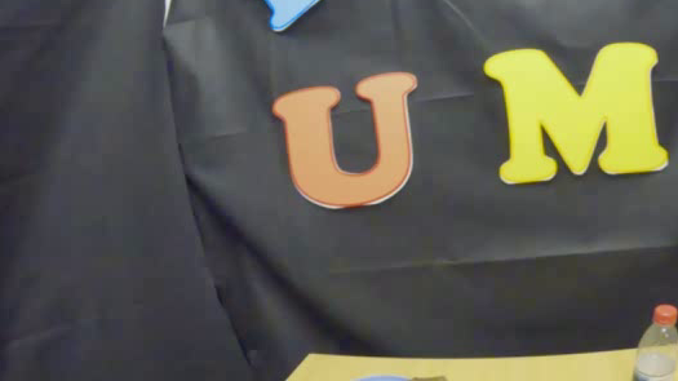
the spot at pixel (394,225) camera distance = 874 mm
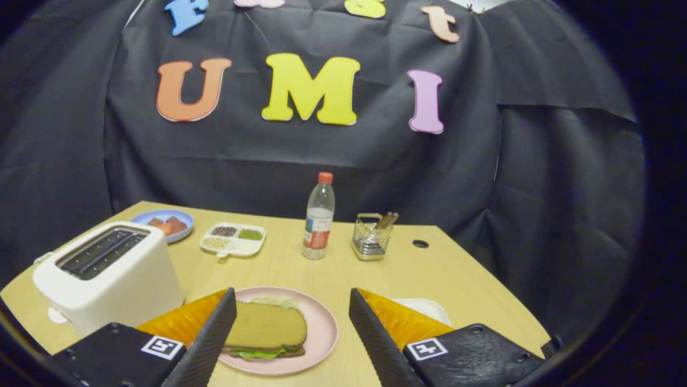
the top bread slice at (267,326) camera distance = 260 mm
